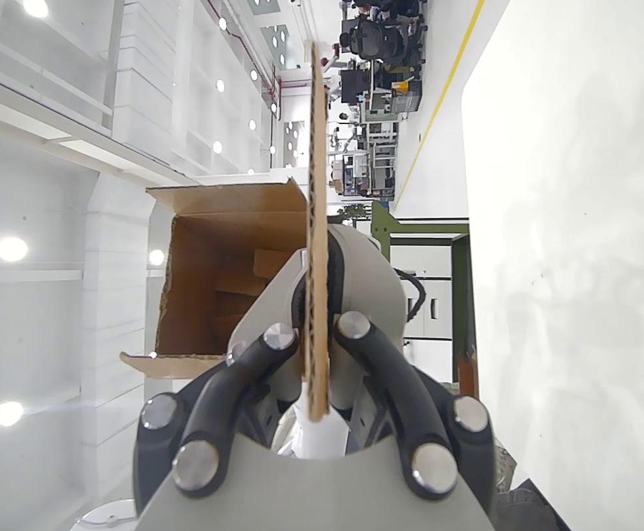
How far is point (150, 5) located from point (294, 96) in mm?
2972

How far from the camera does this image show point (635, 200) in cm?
20.1

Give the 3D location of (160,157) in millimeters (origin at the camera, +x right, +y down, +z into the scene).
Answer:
(-2393, -1594, 4492)

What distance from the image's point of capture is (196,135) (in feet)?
17.049

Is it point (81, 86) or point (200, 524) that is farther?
point (81, 86)

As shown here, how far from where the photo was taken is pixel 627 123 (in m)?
0.199

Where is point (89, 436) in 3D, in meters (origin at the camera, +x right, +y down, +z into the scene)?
(-2.673, 1.954, 3.576)

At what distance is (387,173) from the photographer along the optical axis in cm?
539.7

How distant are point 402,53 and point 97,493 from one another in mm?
5985

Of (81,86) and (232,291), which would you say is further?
(81,86)

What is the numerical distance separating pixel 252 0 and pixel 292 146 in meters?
2.945

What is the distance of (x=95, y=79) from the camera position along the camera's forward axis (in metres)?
3.823

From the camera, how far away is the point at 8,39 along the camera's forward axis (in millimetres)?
2877

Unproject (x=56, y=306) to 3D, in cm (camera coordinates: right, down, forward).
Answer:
(-304.9, 46.5, 354.1)

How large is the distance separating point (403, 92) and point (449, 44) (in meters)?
1.138

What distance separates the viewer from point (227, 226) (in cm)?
20.1

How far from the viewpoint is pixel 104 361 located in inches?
148.31

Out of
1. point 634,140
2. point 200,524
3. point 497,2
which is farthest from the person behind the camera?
point 497,2

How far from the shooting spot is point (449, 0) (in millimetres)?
2390

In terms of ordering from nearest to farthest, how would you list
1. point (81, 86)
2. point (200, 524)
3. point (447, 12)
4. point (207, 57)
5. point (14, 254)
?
point (200, 524) < point (447, 12) < point (14, 254) < point (81, 86) < point (207, 57)

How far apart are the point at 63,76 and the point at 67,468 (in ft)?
14.931

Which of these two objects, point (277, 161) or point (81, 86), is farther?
point (277, 161)

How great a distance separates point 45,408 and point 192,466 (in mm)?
4695
